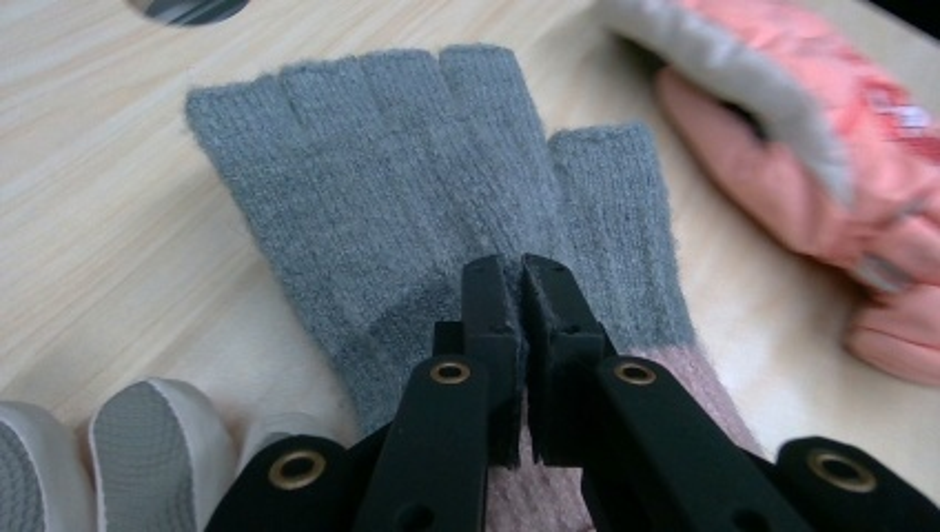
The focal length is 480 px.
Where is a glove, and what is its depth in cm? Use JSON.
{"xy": [828, 167], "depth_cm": 15.4}
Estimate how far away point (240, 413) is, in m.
0.13
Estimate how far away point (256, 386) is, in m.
0.14
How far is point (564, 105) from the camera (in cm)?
20.3
